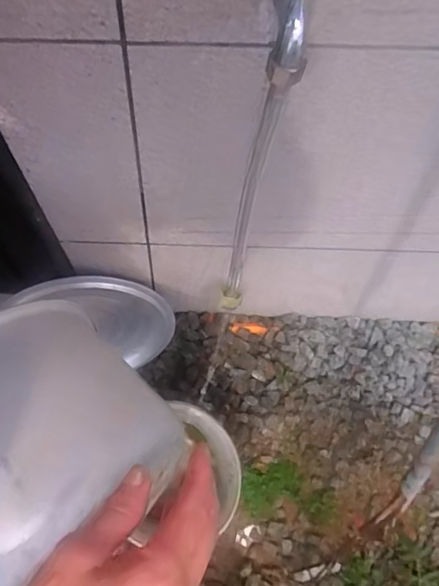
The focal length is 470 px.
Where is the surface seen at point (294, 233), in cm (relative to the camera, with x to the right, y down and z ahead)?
(10.9, -9.8, 74.2)

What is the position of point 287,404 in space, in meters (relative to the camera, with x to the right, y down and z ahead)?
(0.148, 0.254, 1.144)

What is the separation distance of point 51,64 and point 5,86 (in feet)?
0.19

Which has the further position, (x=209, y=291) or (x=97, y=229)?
(x=209, y=291)

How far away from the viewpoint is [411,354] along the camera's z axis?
1.17 meters

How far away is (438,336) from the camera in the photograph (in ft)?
3.85

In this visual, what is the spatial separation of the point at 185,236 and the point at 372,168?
290 mm

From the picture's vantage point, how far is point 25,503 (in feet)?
1.29

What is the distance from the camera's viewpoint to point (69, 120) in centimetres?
46.2

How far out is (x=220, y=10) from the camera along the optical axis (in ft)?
1.15

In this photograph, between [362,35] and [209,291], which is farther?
[209,291]

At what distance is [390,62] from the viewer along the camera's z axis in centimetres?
40.8

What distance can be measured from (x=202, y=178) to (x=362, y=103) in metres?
0.20

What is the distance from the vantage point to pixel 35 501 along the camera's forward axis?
39.6cm

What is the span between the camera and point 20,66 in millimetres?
392

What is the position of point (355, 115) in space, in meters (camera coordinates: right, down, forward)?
(0.129, -0.179, 0.472)

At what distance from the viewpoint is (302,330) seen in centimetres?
113.4

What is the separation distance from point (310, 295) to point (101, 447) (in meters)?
0.65

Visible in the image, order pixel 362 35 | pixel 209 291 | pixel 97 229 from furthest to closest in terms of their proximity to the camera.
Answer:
pixel 209 291 > pixel 97 229 > pixel 362 35

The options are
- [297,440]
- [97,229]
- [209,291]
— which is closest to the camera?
[97,229]

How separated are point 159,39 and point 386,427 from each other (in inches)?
40.80

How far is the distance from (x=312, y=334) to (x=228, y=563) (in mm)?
541
